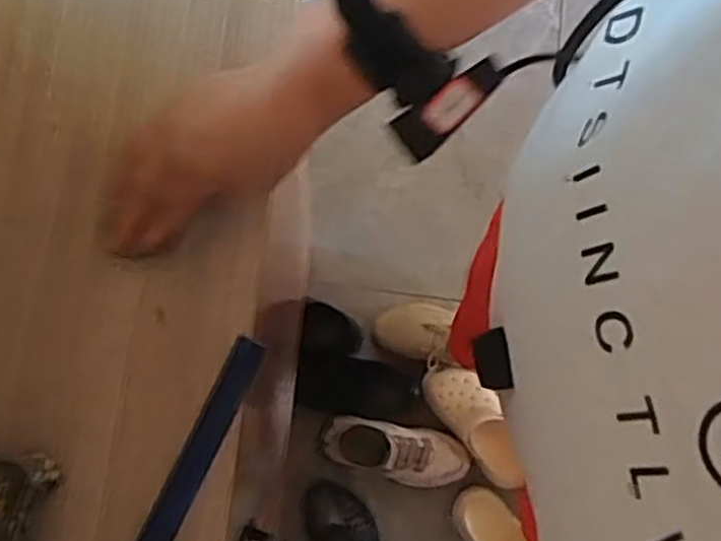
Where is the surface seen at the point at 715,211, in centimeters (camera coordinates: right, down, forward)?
(8.3, -1.4, 18.2)

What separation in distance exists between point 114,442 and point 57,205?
155mm

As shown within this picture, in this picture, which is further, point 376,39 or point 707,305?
point 376,39

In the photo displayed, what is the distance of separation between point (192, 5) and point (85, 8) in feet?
0.232

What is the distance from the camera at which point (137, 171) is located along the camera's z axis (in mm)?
438

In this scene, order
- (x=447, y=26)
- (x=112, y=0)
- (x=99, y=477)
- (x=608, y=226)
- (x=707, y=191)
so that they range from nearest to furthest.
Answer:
(x=707, y=191), (x=608, y=226), (x=447, y=26), (x=99, y=477), (x=112, y=0)

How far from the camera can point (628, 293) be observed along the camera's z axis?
0.203 m

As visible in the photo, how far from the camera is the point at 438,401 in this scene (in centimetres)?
131.0

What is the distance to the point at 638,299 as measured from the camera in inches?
7.91

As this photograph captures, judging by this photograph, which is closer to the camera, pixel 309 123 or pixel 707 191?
pixel 707 191

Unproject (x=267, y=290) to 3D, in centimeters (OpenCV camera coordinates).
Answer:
(-16.3, 3.5, 134.7)

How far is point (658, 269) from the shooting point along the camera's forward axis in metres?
0.196

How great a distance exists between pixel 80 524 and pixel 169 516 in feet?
0.163

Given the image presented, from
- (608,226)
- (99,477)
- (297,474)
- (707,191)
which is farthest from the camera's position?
(297,474)

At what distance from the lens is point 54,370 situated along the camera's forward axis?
1.570 feet

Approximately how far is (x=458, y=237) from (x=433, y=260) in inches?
2.49

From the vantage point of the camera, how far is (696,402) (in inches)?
7.47

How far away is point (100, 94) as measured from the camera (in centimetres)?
49.7

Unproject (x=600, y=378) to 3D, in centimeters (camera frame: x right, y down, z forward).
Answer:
(6.5, 2.9, 21.2)

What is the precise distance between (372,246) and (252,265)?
915 millimetres

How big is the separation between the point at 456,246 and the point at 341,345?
0.290 meters

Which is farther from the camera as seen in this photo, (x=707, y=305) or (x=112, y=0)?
(x=112, y=0)

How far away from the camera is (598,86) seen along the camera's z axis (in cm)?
22.3
